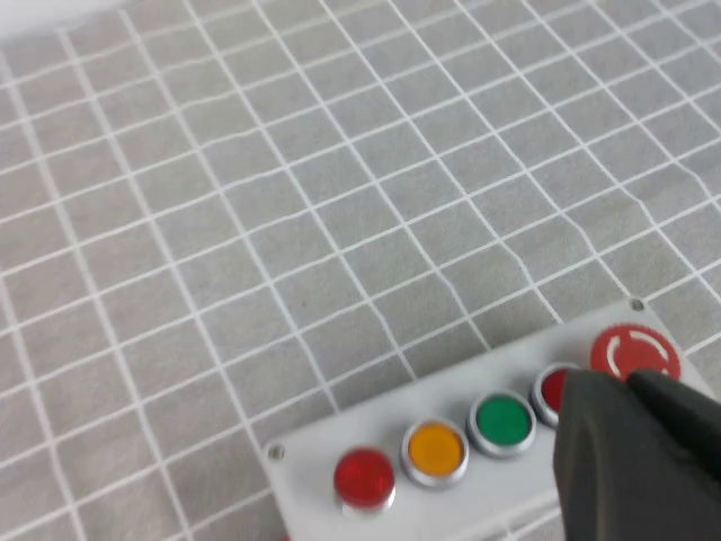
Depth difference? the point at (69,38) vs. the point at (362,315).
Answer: 0.123 meters.
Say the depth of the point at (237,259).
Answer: 0.434 meters.
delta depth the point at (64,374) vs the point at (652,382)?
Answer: 0.285 meters.
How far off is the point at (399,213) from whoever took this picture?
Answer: 0.450 meters.
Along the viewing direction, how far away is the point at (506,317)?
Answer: 0.409 meters.
